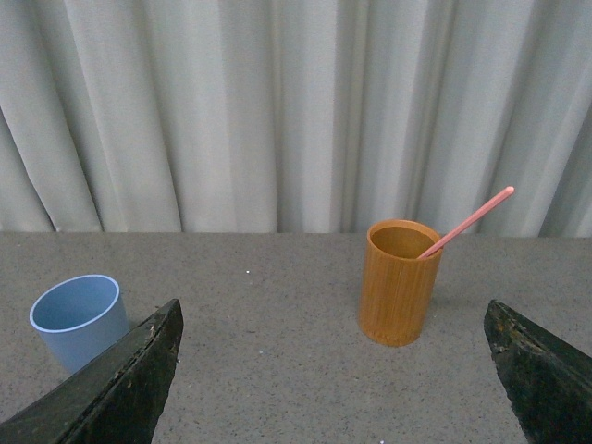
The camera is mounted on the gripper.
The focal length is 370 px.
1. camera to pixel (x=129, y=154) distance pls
56.4 cm
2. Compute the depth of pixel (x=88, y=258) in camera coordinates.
58.4 cm
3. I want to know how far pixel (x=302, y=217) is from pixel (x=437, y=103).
29.1 cm
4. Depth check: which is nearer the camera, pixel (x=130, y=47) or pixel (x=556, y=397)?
pixel (x=556, y=397)
